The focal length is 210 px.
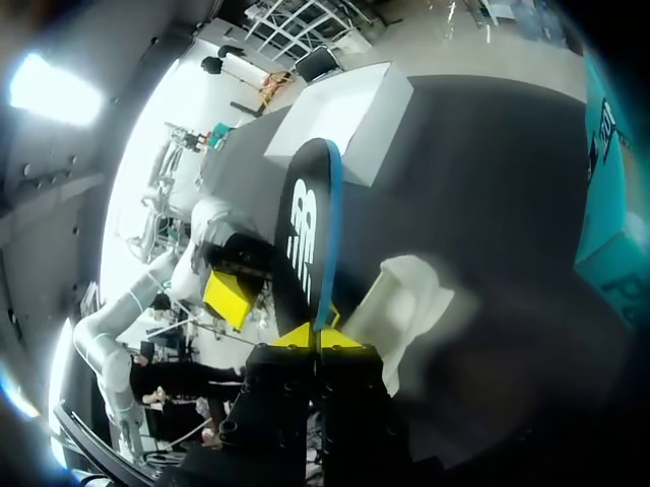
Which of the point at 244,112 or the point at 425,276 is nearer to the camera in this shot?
the point at 425,276

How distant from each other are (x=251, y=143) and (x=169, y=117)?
146.58 inches

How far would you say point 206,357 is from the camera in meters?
2.885

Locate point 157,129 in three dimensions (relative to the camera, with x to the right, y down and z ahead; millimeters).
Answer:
(-3211, -2335, 2915)

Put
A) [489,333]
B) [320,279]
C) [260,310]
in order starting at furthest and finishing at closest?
[260,310]
[489,333]
[320,279]

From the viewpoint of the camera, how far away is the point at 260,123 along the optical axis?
3.935 ft

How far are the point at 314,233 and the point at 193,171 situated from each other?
4.597 meters

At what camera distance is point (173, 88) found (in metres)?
2.688

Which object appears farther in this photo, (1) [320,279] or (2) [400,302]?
(2) [400,302]

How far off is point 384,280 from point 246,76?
206.07 inches

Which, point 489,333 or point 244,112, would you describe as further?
point 244,112

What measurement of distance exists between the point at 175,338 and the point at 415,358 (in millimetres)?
4554

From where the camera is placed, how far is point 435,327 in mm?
257

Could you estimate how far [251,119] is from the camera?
4.133m

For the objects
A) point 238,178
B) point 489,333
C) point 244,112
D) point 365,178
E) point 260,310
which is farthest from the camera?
point 244,112

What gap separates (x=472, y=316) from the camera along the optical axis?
0.221 m

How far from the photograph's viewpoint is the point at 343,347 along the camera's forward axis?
0.296 ft

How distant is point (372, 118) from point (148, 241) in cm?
187.1

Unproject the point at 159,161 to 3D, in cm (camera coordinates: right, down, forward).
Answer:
(-112.7, -59.9, 113.4)

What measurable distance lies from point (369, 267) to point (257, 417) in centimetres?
33.7

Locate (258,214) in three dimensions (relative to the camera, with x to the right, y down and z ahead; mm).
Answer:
(-220, -115, 765)

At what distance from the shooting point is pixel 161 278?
57.0 cm

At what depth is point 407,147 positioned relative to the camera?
14.26 inches
